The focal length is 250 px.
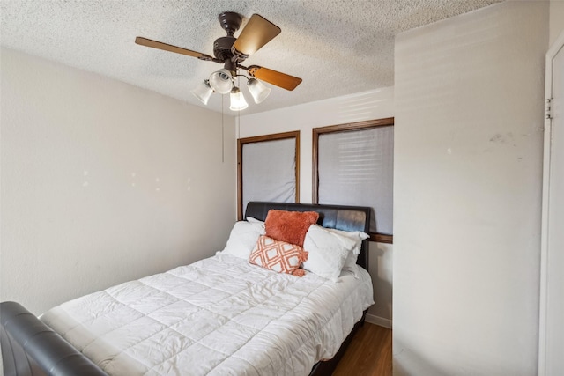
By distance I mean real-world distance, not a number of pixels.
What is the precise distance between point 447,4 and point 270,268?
85.3 inches

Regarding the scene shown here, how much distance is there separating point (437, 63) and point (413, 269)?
120cm

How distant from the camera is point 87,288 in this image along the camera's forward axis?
212 cm

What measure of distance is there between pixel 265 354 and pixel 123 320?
2.87 ft

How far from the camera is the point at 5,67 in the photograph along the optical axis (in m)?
1.73

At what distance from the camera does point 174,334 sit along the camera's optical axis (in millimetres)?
1308

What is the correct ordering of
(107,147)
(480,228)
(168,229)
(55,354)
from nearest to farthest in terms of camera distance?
1. (55,354)
2. (480,228)
3. (107,147)
4. (168,229)

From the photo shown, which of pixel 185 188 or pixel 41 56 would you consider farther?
pixel 185 188

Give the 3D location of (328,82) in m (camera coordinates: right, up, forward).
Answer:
(0.44, 1.01, 2.36)

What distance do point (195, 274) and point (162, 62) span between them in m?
1.77

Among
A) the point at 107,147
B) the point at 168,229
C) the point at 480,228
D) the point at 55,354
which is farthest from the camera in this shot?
the point at 168,229

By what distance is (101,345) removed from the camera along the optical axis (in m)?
1.20

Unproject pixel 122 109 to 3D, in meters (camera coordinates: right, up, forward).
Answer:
(-1.51, 0.74, 2.34)

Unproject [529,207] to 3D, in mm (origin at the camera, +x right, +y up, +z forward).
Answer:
(1175, -92, 1179)

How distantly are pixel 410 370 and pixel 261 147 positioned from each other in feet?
9.00

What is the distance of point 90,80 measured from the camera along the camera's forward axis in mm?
2133

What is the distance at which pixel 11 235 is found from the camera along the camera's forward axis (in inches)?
68.8

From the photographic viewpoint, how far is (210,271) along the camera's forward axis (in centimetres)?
224

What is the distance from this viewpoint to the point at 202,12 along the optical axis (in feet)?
4.53

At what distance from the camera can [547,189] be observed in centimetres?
111

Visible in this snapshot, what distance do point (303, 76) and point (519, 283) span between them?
6.63ft

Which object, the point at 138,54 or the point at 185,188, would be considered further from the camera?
the point at 185,188

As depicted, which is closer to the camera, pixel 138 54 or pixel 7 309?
pixel 7 309
